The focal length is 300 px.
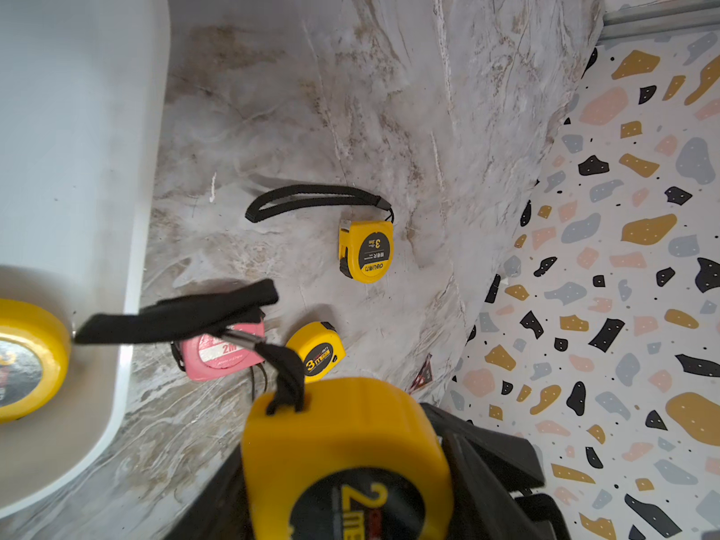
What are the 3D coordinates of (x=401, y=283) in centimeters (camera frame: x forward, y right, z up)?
(36.8, 4.9, -1.7)

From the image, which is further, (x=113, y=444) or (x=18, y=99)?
(x=113, y=444)

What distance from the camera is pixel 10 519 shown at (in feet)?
0.607

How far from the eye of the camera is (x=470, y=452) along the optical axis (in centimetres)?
8.1

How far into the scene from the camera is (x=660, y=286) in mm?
453

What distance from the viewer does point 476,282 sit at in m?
0.501

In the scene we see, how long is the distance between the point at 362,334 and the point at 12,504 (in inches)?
10.89

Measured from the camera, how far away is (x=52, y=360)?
0.149 metres

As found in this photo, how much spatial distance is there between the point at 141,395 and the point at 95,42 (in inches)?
7.93

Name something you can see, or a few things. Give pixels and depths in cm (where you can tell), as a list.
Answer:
- pink tape measure (221, 350)
- yellow tape measure (348, 449): 6.7 cm

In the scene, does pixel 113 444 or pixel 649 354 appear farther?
pixel 649 354

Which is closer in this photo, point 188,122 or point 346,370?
point 188,122

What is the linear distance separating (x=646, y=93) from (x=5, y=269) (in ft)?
2.450

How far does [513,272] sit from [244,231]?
0.524m

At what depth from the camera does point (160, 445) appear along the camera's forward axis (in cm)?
23.5

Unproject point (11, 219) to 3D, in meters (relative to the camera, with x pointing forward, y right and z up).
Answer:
(0.143, -0.168, 0.023)

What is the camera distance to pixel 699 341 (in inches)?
16.57

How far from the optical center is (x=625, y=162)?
19.45 inches
